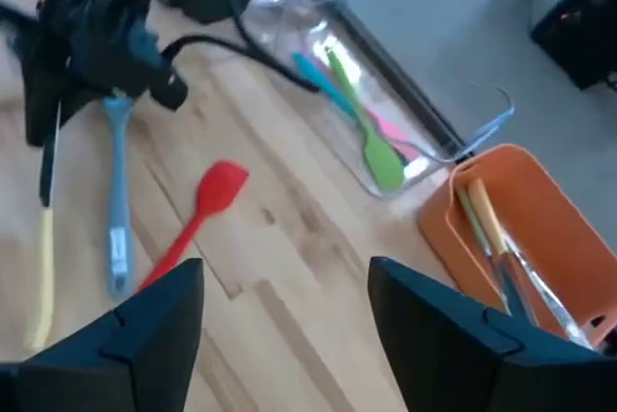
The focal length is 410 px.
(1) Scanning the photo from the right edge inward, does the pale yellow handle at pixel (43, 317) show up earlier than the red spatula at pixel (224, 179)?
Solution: no
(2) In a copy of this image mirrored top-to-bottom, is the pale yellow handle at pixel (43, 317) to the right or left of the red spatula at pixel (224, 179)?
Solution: left
